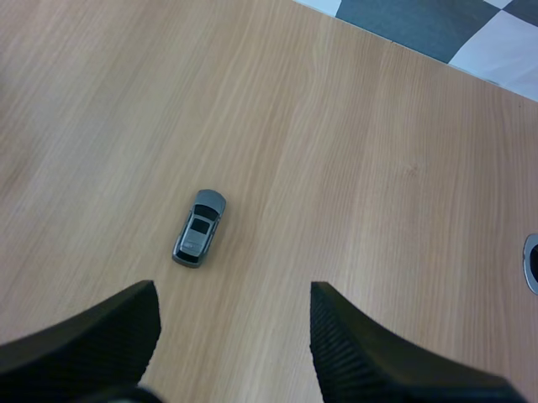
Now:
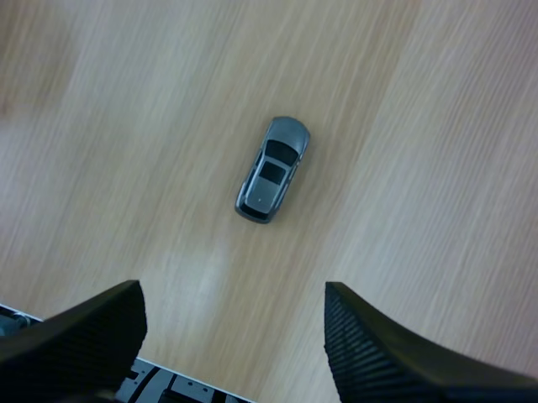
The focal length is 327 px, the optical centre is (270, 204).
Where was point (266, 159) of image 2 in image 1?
[194, 216]
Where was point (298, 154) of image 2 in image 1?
[218, 213]
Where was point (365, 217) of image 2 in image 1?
[272, 258]
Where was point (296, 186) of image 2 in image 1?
[219, 239]
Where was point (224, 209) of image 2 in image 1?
[163, 261]
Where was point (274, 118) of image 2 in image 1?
[199, 191]
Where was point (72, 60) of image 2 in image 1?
[41, 156]
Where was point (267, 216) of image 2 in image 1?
[198, 259]
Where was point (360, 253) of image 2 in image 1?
[272, 287]
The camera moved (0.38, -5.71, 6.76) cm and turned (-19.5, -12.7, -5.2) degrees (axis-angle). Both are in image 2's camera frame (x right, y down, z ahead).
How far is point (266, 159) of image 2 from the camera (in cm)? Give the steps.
Same point in image 1: (194, 216)
Lens distortion: small
With the camera's turn undone = (194, 216) rotated by (19.5, 12.7, 5.2) degrees = (271, 99)
Disparity in y = 99 - 159 = -60 px
Pixels from centre = 99 - 204 = -105 px
Depth = (focal length * move down - pixels from centre * move ahead) / disparity = (327 * (-5.71) - (-105) * 6.76) / (-60) = (-1867.17 - (-709.8)) / (-60) = -1157.37 / (-60) = 19.3 cm
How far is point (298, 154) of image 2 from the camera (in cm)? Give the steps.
Same point in image 1: (218, 213)
Lens distortion: small
With the camera's turn undone = (218, 213) rotated by (19.5, 12.7, 5.2) degrees = (295, 97)
Disparity in y = 97 - 154 = -57 px
Pixels from centre = 97 - 204 = -107 px
Depth = (focal length * move down - pixels from centre * move ahead) / disparity = (327 * (-5.71) - (-107) * 6.76) / (-57) = (-1867.17 - (-723.32)) / (-57) = -1143.85 / (-57) = 20.1 cm
